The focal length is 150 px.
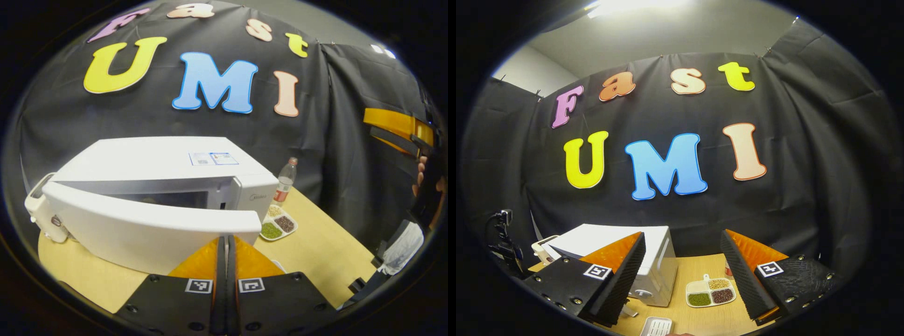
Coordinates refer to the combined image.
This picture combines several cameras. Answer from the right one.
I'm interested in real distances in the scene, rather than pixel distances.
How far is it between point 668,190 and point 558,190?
66.5 cm

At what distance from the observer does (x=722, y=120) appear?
644 millimetres

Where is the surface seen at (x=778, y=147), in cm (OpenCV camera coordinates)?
(47.0, -11.6, 59.9)

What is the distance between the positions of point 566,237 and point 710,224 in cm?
59.9

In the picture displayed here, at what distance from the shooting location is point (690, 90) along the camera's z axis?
660 mm

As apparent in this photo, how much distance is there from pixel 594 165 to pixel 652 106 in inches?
16.98

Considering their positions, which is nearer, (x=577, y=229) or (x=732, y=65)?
(x=577, y=229)

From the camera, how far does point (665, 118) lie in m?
0.655

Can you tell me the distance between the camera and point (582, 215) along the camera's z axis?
0.638m

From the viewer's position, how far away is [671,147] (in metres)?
0.649

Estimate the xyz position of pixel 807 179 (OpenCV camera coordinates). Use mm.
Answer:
(636, 60, 537)

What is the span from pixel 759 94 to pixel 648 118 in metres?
0.608

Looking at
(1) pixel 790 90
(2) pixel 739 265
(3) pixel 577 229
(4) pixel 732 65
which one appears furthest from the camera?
(4) pixel 732 65

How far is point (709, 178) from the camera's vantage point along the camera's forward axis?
0.630m

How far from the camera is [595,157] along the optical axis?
649 millimetres

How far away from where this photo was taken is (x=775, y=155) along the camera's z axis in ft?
1.970

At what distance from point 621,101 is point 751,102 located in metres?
0.669

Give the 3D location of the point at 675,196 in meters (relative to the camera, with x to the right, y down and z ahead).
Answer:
(-0.021, 0.138, 0.633)

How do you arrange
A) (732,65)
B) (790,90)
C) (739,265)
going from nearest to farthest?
(739,265) < (790,90) < (732,65)

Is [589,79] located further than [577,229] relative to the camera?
Yes

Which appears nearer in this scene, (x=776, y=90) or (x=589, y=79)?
(x=776, y=90)

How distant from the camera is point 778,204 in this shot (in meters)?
0.576

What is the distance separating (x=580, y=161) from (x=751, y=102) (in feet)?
3.122
